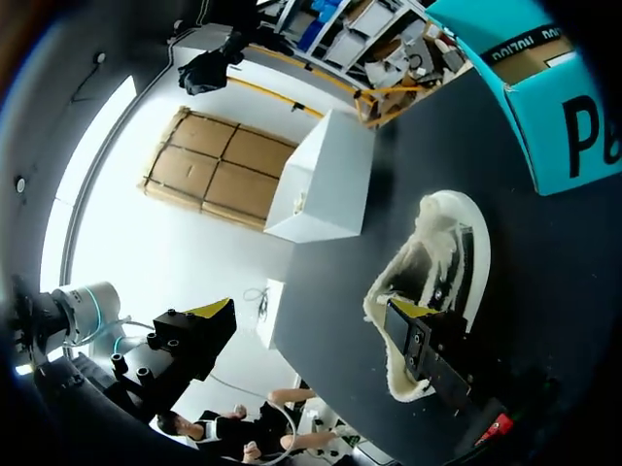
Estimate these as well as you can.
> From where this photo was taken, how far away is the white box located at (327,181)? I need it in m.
0.41m
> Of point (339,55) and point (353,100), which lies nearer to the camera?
Point (339,55)
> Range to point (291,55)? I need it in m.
1.42m
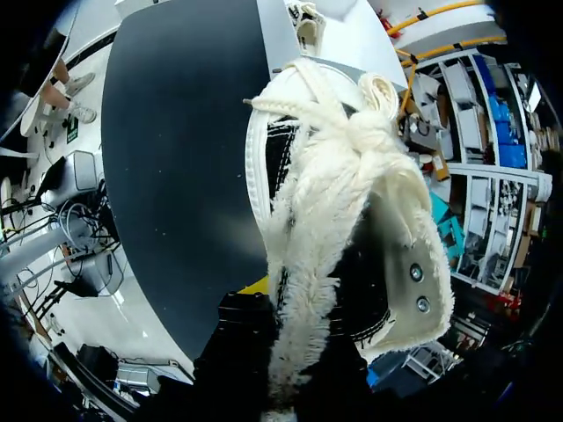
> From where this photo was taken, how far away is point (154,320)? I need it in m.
0.97m
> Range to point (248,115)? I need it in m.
0.33m
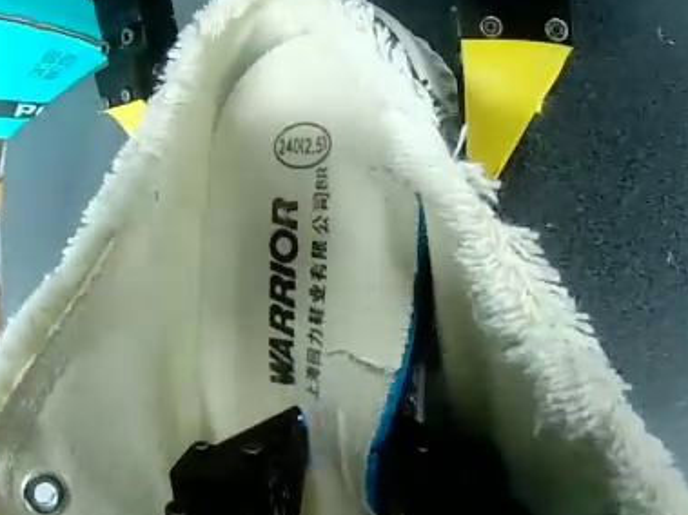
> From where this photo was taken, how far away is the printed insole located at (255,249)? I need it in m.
0.10m
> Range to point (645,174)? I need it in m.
0.07m
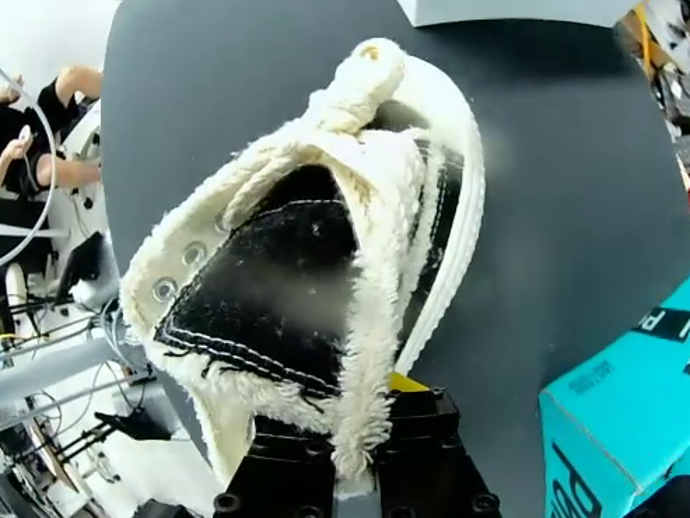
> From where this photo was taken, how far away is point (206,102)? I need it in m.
0.24m
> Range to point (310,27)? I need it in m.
0.22m
